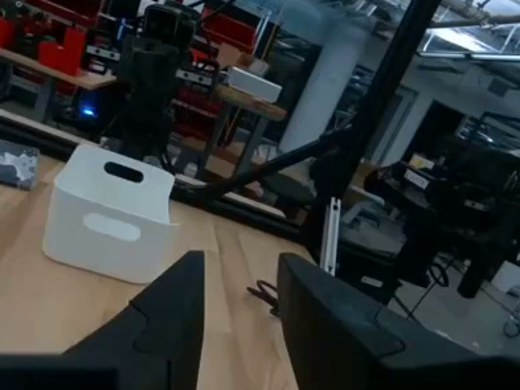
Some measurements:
white bin pixel ... (x=113, y=210)
